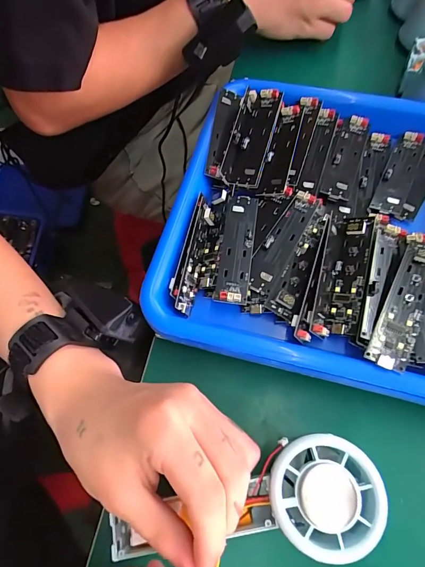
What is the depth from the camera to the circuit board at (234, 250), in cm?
26.5
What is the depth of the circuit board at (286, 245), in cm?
26.9
